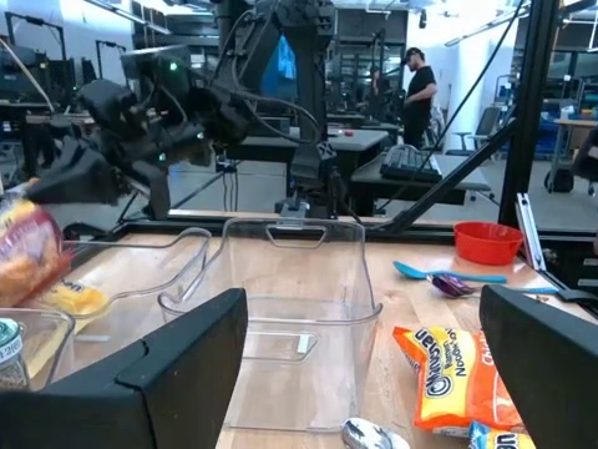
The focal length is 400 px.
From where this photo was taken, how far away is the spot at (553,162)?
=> 463.6 cm
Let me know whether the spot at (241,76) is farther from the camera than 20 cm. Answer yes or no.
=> yes
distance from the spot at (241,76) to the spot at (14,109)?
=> 438.1 cm
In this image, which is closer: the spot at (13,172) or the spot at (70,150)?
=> the spot at (70,150)
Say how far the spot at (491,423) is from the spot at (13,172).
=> 504.5 cm
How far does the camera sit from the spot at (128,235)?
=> 77.6 cm
